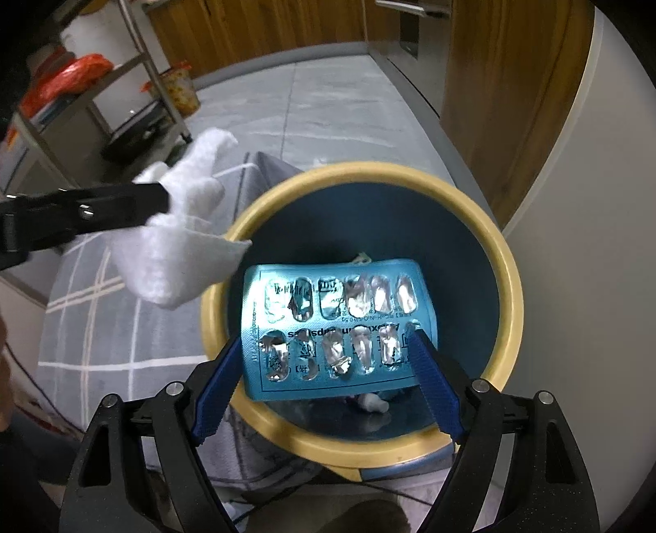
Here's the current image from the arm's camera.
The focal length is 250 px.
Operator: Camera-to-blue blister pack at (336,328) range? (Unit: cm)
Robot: 11.4
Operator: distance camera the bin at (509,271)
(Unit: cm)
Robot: 16.4
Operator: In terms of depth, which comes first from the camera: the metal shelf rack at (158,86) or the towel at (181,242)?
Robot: towel
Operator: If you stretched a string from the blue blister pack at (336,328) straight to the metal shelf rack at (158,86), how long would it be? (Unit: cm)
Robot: 101.6
